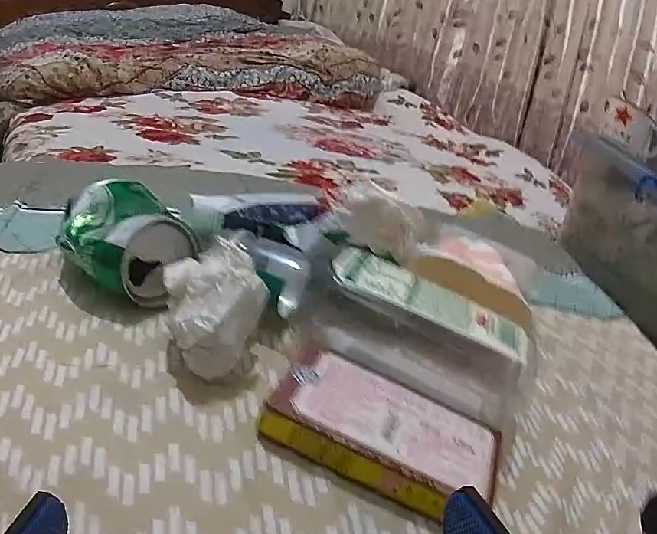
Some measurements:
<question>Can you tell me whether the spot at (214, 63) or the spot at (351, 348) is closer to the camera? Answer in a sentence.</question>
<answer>From the camera's viewpoint, the closer of the spot at (214, 63) and the spot at (351, 348) is the spot at (351, 348).</answer>
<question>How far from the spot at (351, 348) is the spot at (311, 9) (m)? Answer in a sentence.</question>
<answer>Measured point to point, the spot at (311, 9) and the spot at (351, 348) are 2.55 m apart.</answer>
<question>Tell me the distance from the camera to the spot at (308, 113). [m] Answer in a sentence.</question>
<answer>The spot at (308, 113) has a depth from the camera of 1.41 m.</answer>
